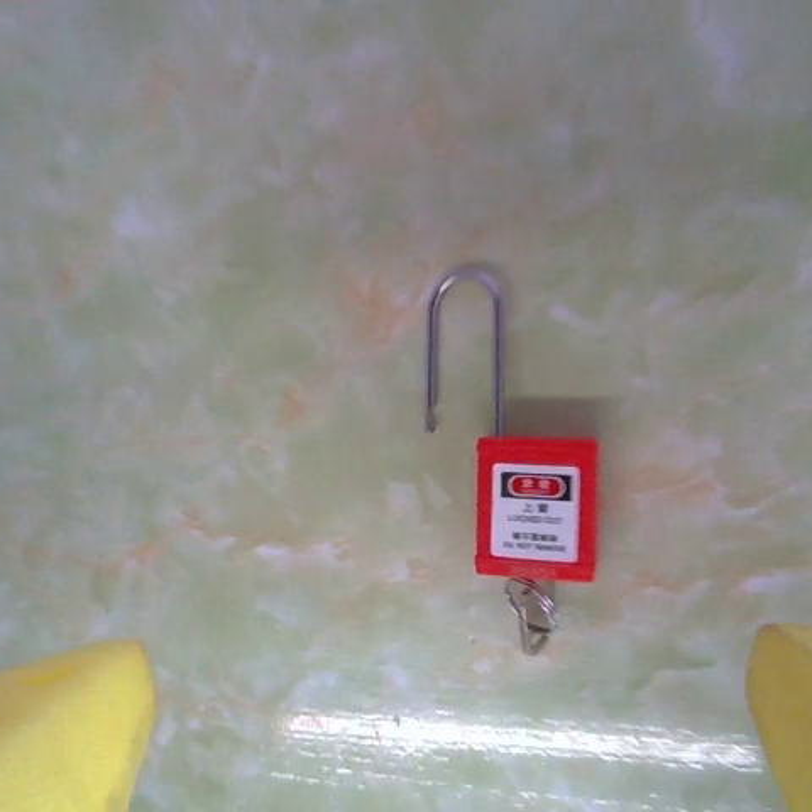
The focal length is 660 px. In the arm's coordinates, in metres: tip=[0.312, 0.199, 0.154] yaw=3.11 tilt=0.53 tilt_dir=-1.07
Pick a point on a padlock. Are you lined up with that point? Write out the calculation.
Padlock: pixel (537, 506)
Where the gripper would land: (558, 527)
Gap right in the image ≈ -0.007 m
Gap up in the image ≈ 0.006 m
Image right, in the arm's axes = (cos(yaw), sin(yaw)) = (cos(3.11), sin(3.11)) = (-1.000, 0.032)
Image up, in the arm's axes = (-sin(yaw), cos(yaw)) = (-0.032, -1.000)
Move = gap right × image right + gap up × image up = -0.007 × (-1.000, 0.032) + 0.006 × (-0.032, -1.000) = (0.007, -0.006) m
Target = tip + move = (0.312, 0.199) + (0.007, -0.006) = (0.319, 0.193) m
Length of the move = √(0.007² + (-0.006)²) = 0.009 m
Lined up (within 0.02 m)? 0.009 < 0.02, so yes
